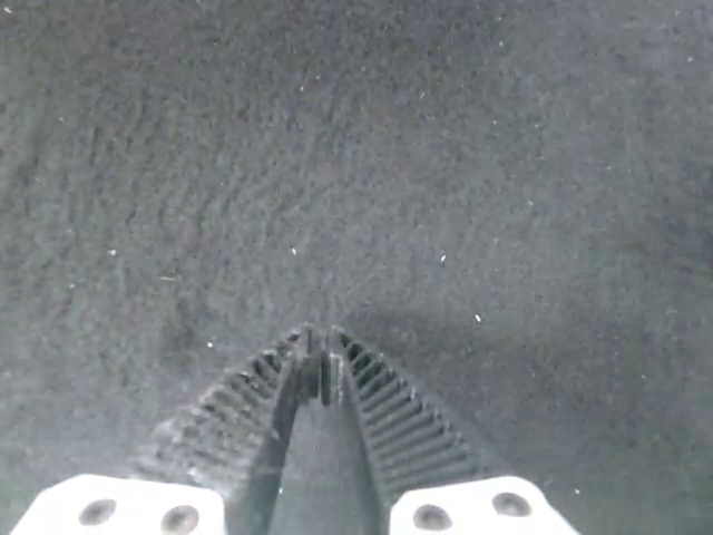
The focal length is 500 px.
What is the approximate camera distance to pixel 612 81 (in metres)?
0.151

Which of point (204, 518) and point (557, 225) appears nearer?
point (204, 518)

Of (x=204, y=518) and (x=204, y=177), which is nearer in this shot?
(x=204, y=518)

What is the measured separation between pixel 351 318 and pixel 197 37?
0.310 feet

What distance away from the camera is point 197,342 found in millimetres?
140

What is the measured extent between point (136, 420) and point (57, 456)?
22mm

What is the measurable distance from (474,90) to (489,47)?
0.014 metres

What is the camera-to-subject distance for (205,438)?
0.298ft

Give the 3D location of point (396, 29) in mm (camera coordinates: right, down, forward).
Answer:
(9, -71, 151)

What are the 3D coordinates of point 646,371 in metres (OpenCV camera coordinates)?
(0.082, 0.030, 0.148)

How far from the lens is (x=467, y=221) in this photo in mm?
149

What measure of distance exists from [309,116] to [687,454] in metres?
0.149

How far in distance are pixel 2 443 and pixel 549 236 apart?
161 millimetres

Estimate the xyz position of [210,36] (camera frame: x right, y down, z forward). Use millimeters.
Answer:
(-46, -69, 149)

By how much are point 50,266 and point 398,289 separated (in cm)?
10.0

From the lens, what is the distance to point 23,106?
0.147m

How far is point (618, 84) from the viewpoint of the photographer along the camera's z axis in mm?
151

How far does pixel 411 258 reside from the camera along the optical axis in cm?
14.8

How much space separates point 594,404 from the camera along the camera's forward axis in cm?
14.7

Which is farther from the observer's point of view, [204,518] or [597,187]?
[597,187]

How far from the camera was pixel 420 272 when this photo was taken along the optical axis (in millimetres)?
148
